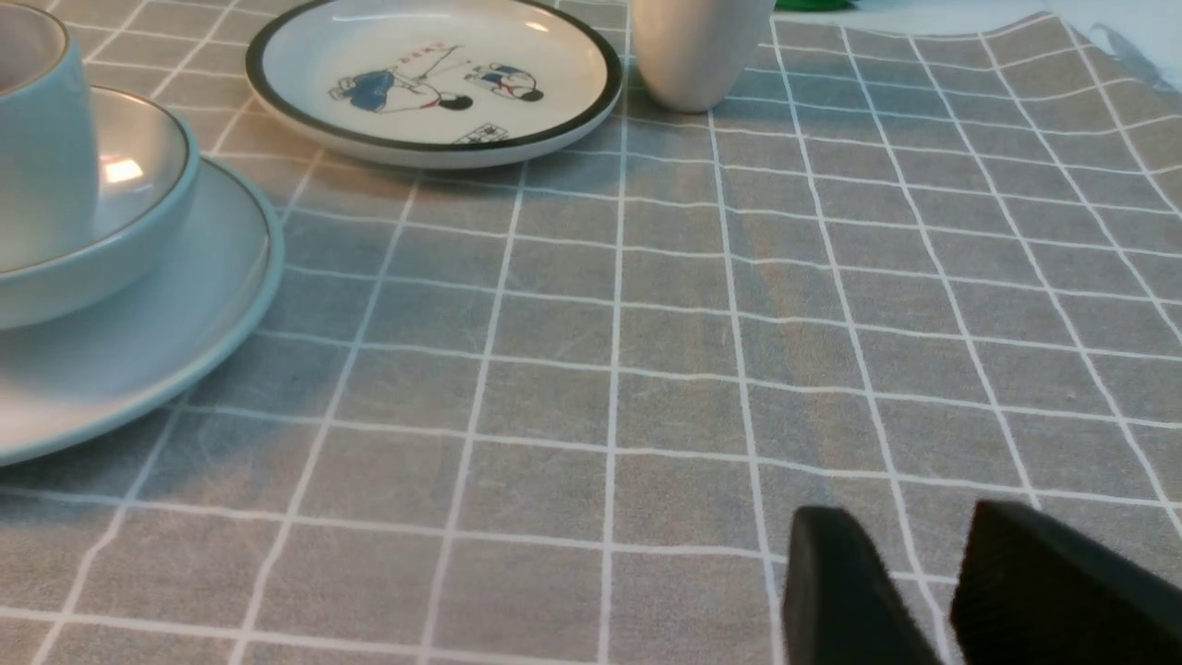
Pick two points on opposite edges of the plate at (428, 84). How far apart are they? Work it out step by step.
Actual span ≈ 17.5 cm
Opposite edges: (250, 84), (621, 84)
Apparent span = 621 - 250 = 371 px
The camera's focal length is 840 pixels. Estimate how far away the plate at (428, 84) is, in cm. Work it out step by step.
Distance from the camera = focal length * actual span / apparent span = 840 * 17.5 / 371 = 39.6 cm
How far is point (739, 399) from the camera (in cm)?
30.4
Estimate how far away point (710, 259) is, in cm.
36.4
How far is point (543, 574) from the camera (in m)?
0.245
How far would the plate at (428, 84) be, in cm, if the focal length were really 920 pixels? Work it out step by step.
Distance from the camera = focal length * actual span / apparent span = 920 * 17.5 / 371 = 43.4 cm
